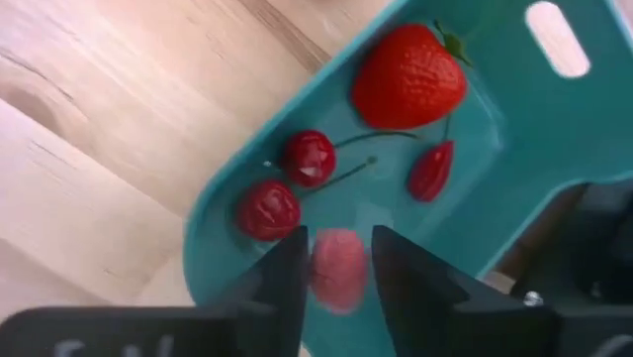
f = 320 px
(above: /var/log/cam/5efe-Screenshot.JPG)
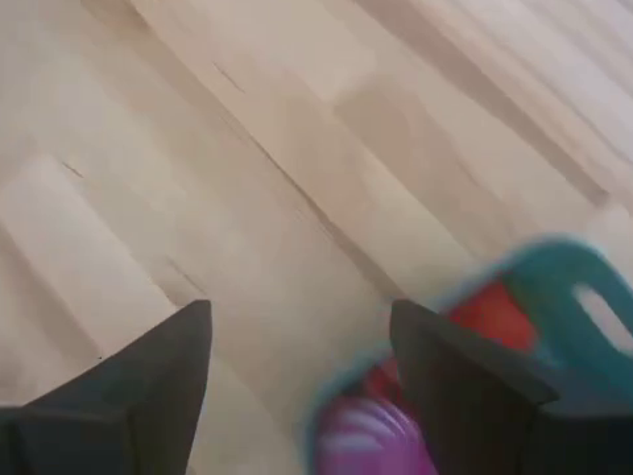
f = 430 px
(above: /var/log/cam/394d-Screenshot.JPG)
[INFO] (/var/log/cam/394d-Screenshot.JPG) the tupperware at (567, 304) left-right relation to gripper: right
